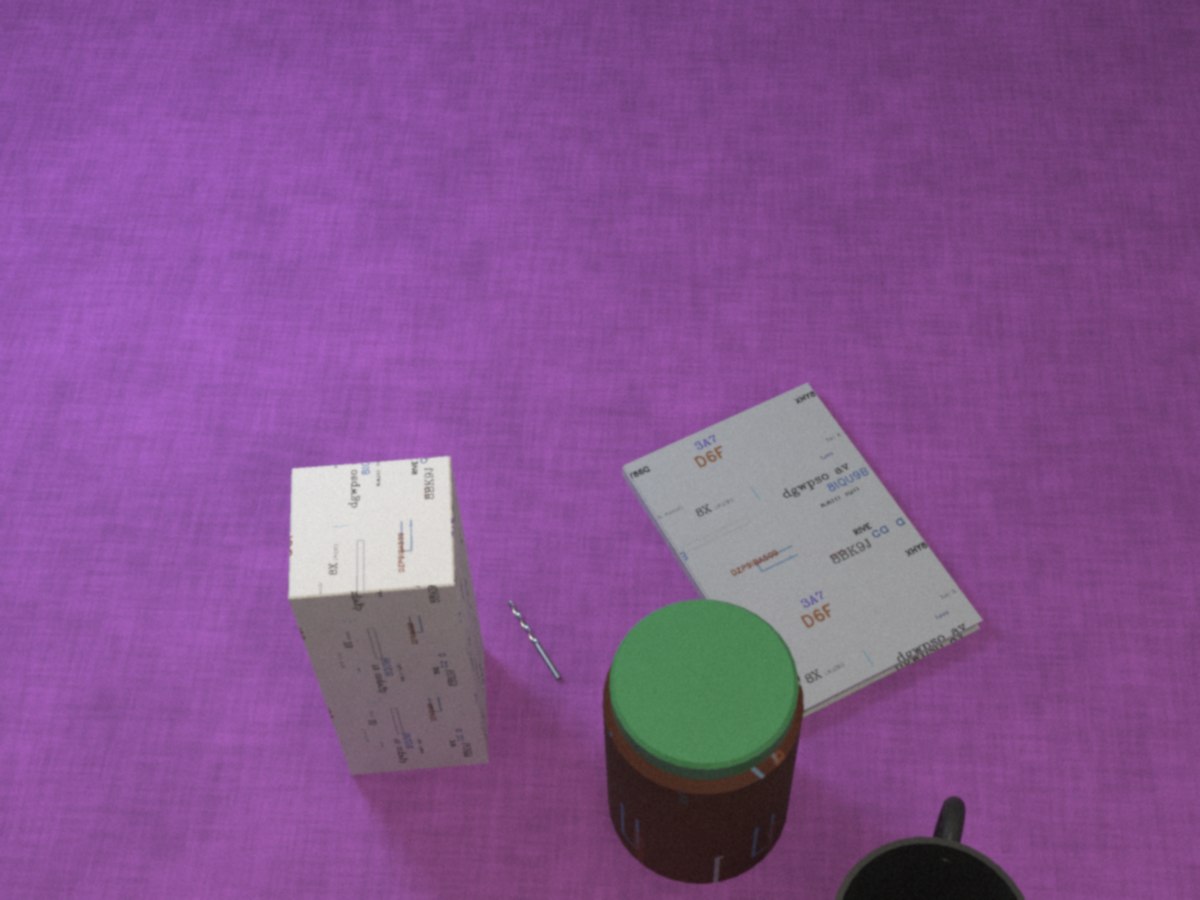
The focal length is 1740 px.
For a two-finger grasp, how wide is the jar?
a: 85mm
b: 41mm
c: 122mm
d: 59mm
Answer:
a
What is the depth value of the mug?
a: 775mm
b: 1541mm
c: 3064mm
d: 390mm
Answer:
a
